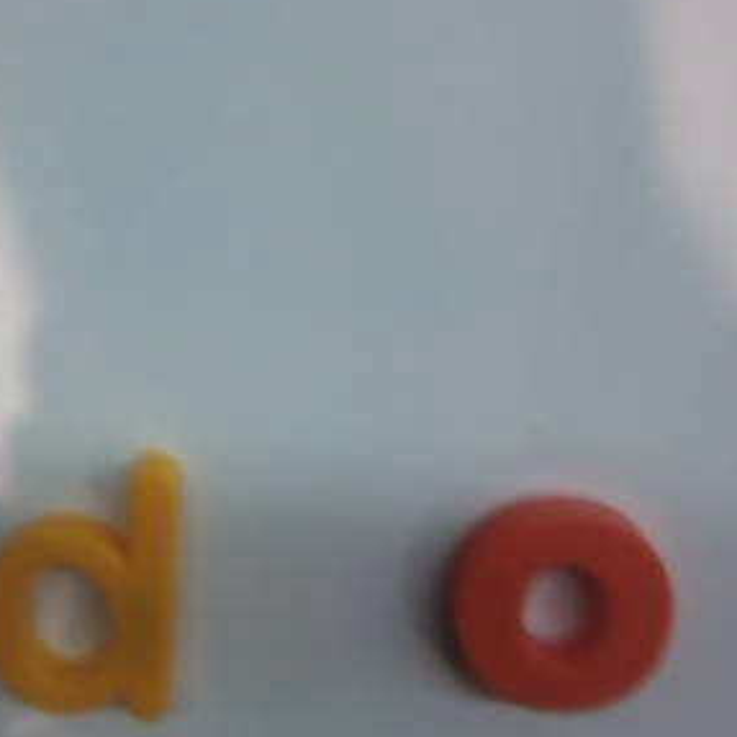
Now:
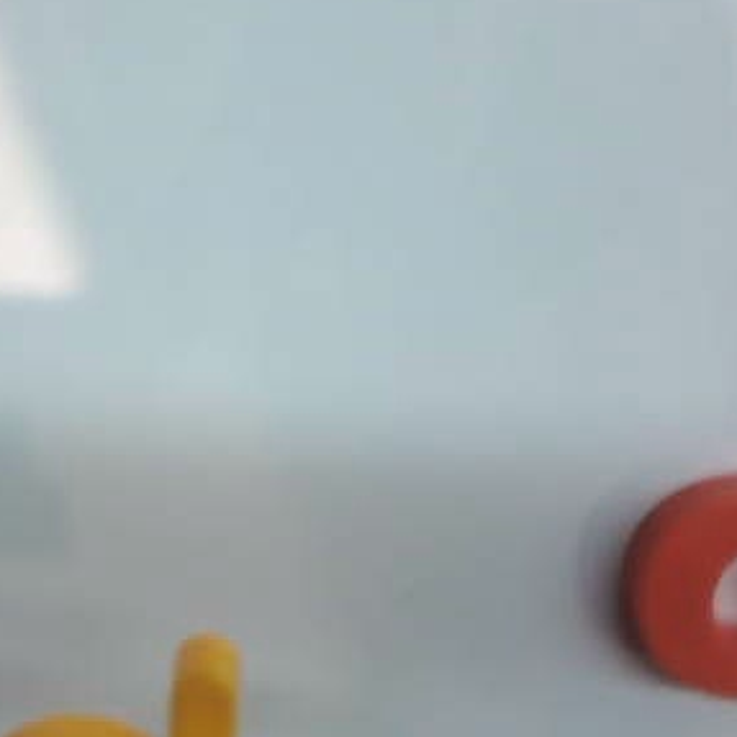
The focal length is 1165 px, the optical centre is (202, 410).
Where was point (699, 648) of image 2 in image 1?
[510, 662]
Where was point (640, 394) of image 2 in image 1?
[454, 428]
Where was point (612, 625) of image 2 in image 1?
[435, 639]
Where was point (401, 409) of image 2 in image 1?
[242, 442]
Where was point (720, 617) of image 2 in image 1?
[528, 633]
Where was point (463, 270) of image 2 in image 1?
[293, 316]
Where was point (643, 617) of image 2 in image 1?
[461, 632]
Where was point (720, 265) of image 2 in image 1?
[518, 313]
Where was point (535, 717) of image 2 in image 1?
[372, 730]
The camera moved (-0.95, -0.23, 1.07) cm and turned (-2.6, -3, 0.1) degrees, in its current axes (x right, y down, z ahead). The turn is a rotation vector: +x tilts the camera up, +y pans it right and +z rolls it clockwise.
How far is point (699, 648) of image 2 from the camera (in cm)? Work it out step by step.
Same point in image 1: (510, 662)
Lens distortion: small
Corrected for the turn = (510, 662) rotated by (2.6, 3, -0.1) degrees = (574, 610)
Parallax in x = 574 − 699 = -125 px
Pixels from centre = 574 − 202 = 372 px
Depth = (focal length × move right − pixels from centre × move ahead) ÷ parallax = (1165 × (-0.95) − 372 × 1.07) ÷ (-125) = (-1106.75 − 398.04) ÷ (-125) = -1504.79 ÷ (-125) = 12.0 cm
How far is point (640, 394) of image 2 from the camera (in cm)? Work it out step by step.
Same point in image 1: (454, 428)
Lens distortion: small
Corrected for the turn = (454, 428) rotated by (2.6, 3, -0.1) degrees = (519, 375)
Parallax in x = 519 − 640 = -121 px
Pixels from centre = 519 − 202 = 317 px
Depth = (focal length × move right − pixels from centre × move ahead) ÷ parallax = (1165 × (-0.95) − 317 × 1.07) ÷ (-121) = (-1106.75 − 339.19) ÷ (-121) = -1445.94 ÷ (-121) = 11.9 cm
